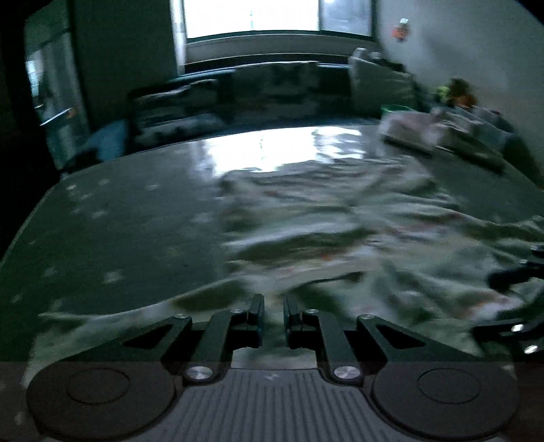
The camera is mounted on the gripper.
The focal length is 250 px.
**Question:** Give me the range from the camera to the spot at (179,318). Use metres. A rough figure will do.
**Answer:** Approximately 0.09 m

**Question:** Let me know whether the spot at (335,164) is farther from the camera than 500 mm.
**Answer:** No

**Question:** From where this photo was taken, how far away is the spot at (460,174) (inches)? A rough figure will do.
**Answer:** Approximately 15 in

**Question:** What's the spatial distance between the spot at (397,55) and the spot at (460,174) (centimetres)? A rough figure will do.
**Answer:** Approximately 246 cm

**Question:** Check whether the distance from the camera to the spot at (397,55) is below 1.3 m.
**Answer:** No

